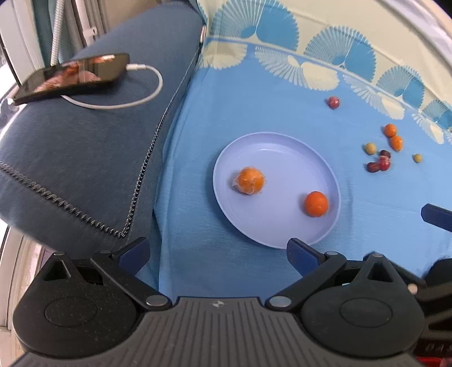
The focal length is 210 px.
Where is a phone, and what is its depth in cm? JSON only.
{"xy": [73, 75], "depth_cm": 17.4}
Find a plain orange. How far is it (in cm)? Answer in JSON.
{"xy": [316, 203], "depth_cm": 27.4}
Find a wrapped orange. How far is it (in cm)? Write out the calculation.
Position in the image: (249, 180)
Edges: (237, 174), (262, 188)
Span in pixels = sqrt((262 - 237)^2 + (188 - 174)^2) = 29 px
True span: about 3.9 cm
Depth = focal length * true span / span in pixels = 210 * 3.9 / 29 = 28.2 cm
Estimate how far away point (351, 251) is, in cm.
26.4
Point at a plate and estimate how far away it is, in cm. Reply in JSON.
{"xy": [271, 141], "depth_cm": 34.0}
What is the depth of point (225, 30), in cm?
47.3
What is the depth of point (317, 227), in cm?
27.3
